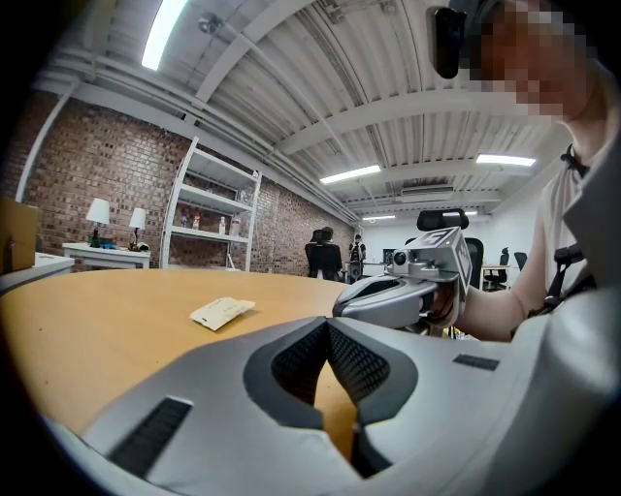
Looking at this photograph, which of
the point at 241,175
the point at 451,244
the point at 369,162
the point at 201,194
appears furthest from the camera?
the point at 369,162

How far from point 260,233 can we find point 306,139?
1.76 meters

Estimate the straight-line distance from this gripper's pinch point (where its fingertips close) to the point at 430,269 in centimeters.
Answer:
12.2

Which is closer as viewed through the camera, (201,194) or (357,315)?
(357,315)

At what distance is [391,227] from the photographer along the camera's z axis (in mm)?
4569

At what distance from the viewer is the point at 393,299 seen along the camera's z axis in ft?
0.36

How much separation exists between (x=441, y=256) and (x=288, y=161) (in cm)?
277.8

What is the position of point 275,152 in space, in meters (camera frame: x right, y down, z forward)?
(-0.749, -1.490, 2.125)

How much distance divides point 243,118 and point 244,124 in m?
0.10

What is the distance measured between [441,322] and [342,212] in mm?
4890

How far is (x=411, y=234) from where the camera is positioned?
4233 mm

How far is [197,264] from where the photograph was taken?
5.335 ft

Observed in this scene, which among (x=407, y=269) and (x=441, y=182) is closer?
(x=407, y=269)

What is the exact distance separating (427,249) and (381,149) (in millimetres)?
3111

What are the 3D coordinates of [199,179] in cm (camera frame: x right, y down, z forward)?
(-168.3, -88.6, 160.2)

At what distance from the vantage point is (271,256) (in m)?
2.71

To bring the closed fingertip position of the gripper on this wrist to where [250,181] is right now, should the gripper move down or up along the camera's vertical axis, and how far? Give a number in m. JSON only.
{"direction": "up", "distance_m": 0.904}

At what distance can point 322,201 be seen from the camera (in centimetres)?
414.9

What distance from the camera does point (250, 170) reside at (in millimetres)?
2305

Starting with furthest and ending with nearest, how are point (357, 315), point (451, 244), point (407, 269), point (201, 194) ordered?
point (201, 194) → point (407, 269) → point (451, 244) → point (357, 315)

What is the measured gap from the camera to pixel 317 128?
1902 millimetres

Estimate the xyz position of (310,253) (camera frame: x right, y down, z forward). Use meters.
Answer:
(-0.153, 0.143, 2.080)

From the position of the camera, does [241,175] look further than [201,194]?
Yes

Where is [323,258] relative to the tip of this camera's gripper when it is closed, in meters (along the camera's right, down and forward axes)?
(0.030, 0.148, 1.869)

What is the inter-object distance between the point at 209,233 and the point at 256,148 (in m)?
1.61

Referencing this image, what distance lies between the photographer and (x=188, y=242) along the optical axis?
1535 mm

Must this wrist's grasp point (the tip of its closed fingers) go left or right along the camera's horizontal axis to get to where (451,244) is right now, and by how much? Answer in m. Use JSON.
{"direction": "right", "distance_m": 0.136}
